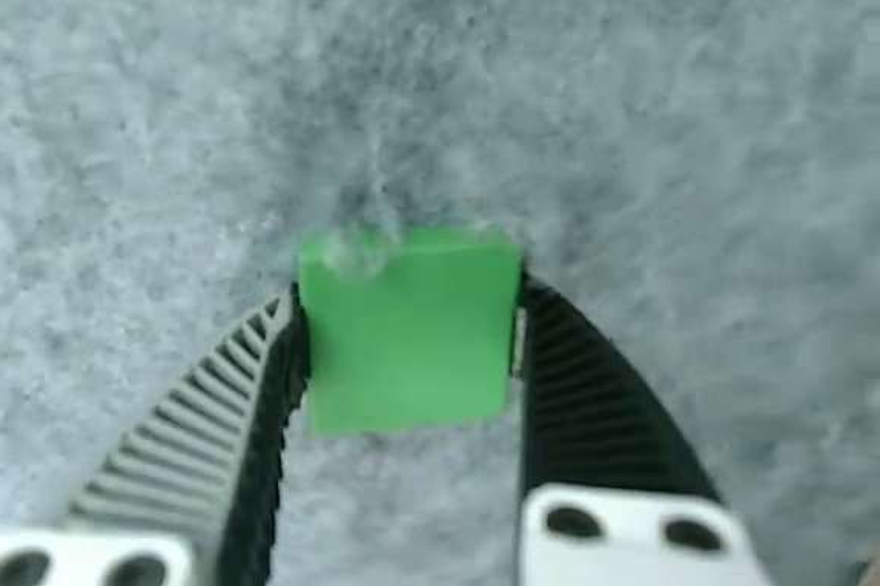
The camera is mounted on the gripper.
The width of the green square located at [410, 338] is 3 centimeters.
The 3D distance between the grey felt located at [175, 62] and the green square located at [410, 338] comes to 6 centimeters.
Measured from the camera, the grey felt located at [175, 62] is 10 centimeters away.
